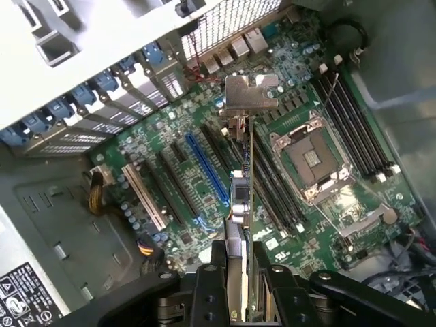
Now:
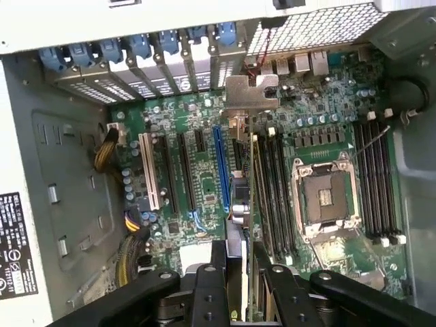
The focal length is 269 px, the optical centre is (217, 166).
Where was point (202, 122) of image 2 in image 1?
[174, 135]
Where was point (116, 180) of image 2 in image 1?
[118, 216]
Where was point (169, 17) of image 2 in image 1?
[93, 63]
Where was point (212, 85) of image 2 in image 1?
[169, 99]
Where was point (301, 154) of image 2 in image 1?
[274, 128]
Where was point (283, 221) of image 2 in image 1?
[282, 194]
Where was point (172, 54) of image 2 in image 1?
[114, 90]
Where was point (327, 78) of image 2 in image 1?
[270, 50]
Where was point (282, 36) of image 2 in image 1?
[208, 32]
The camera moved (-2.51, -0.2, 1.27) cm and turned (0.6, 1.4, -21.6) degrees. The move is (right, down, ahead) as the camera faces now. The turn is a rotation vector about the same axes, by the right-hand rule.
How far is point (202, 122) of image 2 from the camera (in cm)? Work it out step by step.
In image 1: (174, 135)
Lens distortion: small
Without the rotation = (174, 135) rotated by (-0.6, -1.4, 21.6) degrees = (181, 123)
Disparity in x = 181 − 202 = -21 px
Pixels from centre = 181 − 217 = -36 px
Depth = (focal length × move right − pixels from centre × move ahead) / disparity = (269 × (-2.51) − (-36) × 1.27) / (-21) = (-675.19 − (-45.72)) / (-21) = -629.47 / (-21) = 30.0 cm
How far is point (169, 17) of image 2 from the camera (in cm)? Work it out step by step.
In image 1: (93, 63)
Lens distortion: small
Without the rotation = (93, 63) rotated by (-0.6, -1.4, 21.6) degrees = (132, 25)
Disparity in x = 132 − 169 = -37 px
Pixels from centre = 132 − 217 = -85 px
Depth = (focal length × move right − pixels from centre × move ahead) / disparity = (269 × (-2.51) − (-85) × 1.27) / (-37) = (-675.19 − (-107.95)) / (-37) = -567.24 / (-37) = 15.3 cm
